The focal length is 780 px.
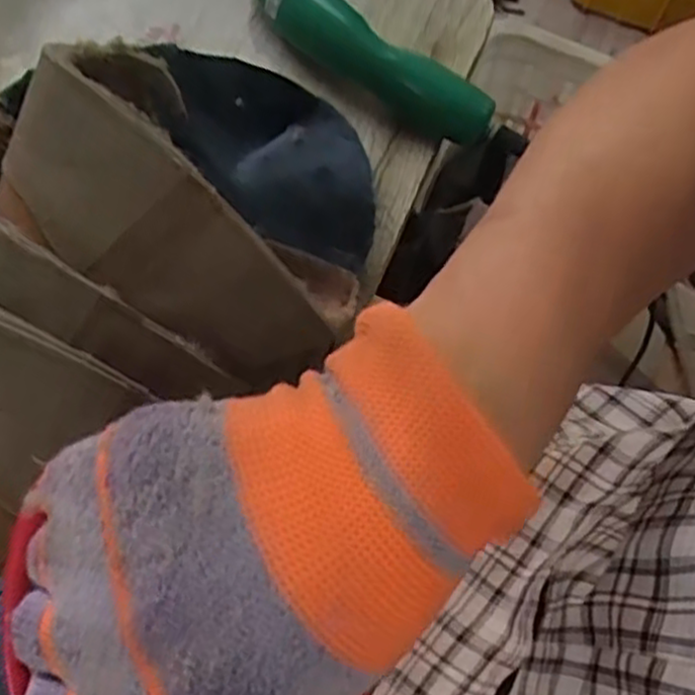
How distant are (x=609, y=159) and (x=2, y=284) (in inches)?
9.10

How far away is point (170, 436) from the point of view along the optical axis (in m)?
0.183

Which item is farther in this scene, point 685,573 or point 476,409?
point 685,573

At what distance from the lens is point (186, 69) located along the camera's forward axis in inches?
17.71

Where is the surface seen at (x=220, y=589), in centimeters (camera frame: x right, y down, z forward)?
(-2.8, 5.4, 17.6)

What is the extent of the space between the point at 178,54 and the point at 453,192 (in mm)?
570

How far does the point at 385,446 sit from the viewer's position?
0.607ft

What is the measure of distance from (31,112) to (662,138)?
25.2 cm

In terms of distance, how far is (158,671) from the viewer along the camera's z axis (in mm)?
174

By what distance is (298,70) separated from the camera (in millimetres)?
554

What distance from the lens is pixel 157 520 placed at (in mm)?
177

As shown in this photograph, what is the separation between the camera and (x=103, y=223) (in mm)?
329

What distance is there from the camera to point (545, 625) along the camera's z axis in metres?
0.317

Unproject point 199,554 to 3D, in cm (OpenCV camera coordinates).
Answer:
(-3.3, 4.6, 17.7)

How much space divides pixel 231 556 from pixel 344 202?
0.305m

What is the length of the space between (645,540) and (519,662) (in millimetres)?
97

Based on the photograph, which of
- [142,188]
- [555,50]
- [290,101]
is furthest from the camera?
[555,50]

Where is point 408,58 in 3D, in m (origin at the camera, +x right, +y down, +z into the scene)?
(0.040, -0.191, 0.506)

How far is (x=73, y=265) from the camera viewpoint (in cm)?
32.4

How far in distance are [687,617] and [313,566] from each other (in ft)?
0.401

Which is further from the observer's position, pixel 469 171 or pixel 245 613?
pixel 469 171

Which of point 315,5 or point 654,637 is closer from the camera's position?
point 654,637

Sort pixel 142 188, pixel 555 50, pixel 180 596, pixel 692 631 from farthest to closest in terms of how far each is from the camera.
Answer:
pixel 555 50
pixel 142 188
pixel 692 631
pixel 180 596
